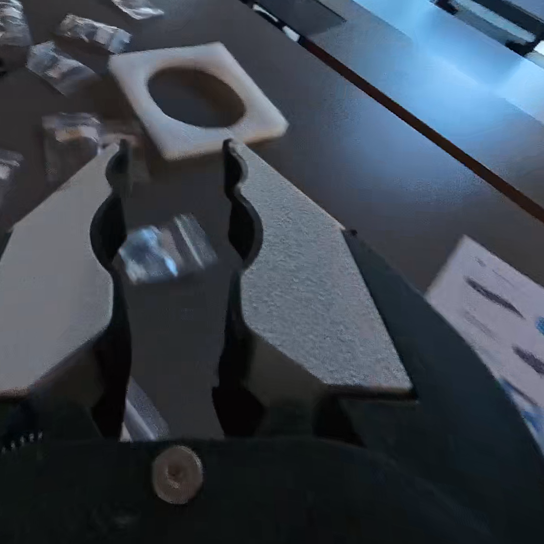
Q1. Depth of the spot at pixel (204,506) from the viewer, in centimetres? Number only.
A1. 5

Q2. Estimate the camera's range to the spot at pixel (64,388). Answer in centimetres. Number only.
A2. 7

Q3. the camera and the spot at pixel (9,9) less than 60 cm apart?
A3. Yes.

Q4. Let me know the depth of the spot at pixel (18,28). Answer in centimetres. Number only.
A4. 29

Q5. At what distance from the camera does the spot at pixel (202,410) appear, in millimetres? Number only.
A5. 232

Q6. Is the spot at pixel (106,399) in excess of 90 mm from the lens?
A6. Yes.

